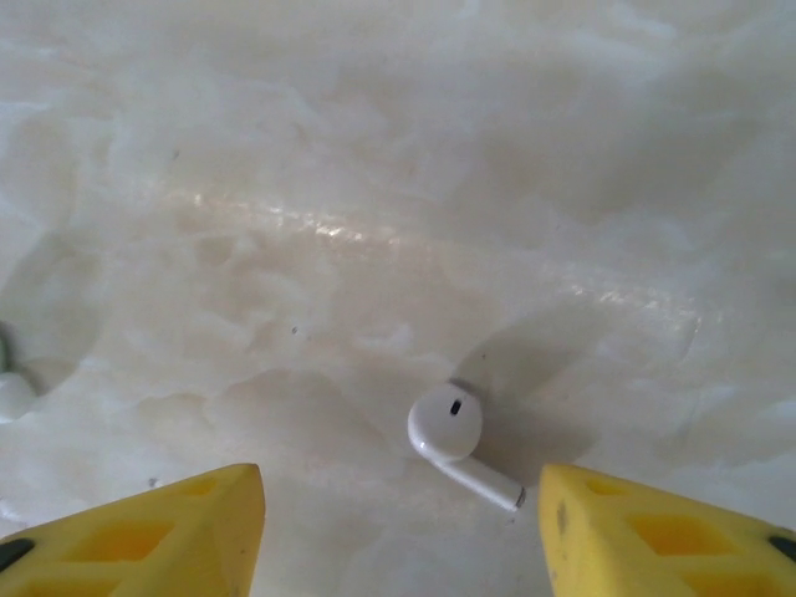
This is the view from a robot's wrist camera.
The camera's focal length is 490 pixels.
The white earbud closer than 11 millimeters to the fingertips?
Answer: no
